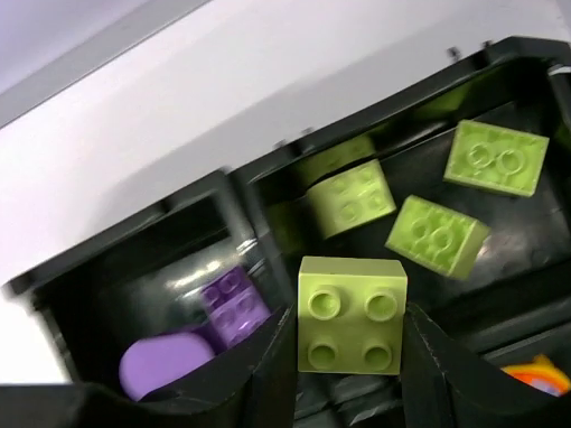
### Would pushing the purple brick at (236,309) toward the lime brick at (350,298) send it rightward in this image?
yes

### A person stands across from the camera looking straight at it. To that person, is the purple brick at (236,309) on the left or right side of the lime brick at (350,298)?
right

### If a flash went off at the camera, which object would its light reach last, the purple brick at (236,309) or the lime brick at (350,298)?
the purple brick

### If a depth cutoff kept only the closer of the purple brick at (236,309) and the lime brick at (350,298), would the purple brick at (236,309) be cut out?
yes

